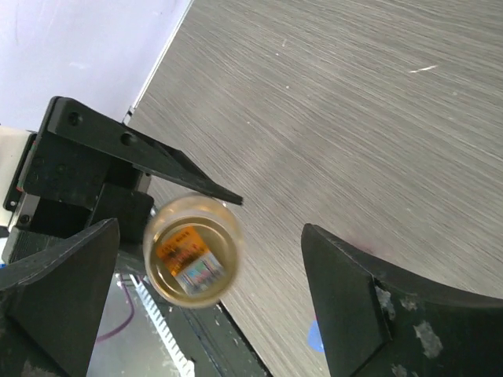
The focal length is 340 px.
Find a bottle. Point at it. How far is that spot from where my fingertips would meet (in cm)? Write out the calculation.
Where the fingertips would meet: pixel (207, 228), depth ~ 14.9 cm
Bottle: pixel (192, 239), depth ~ 15.3 cm
Ahead = object depth - fingertip depth = 15.3 - 14.9 = 0.4 cm
Right of the fingertips ~ -0.7 cm
Down from the fingertips ~ 0.5 cm
Straight-line distance = sqrt(ahead**2 + right**2 + down**2) = sqrt(0.4**2 + (-0.7)**2 + 0.5**2) = 0.9 cm
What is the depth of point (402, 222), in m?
0.342
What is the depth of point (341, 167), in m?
0.392
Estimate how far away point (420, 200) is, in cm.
33.5
